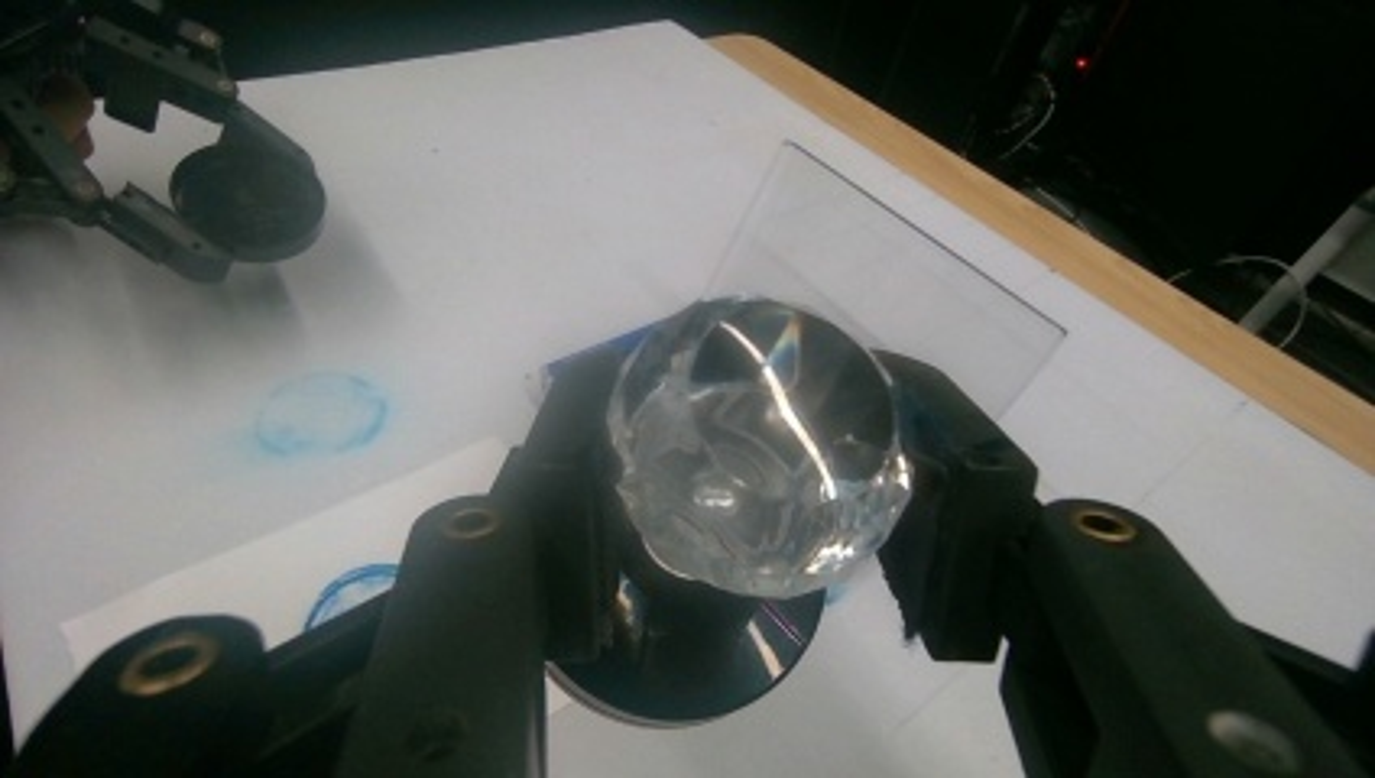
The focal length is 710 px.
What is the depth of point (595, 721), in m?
0.215
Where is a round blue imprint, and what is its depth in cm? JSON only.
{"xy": [322, 416], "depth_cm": 28.0}
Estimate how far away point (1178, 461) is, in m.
0.325
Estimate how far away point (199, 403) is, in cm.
27.7
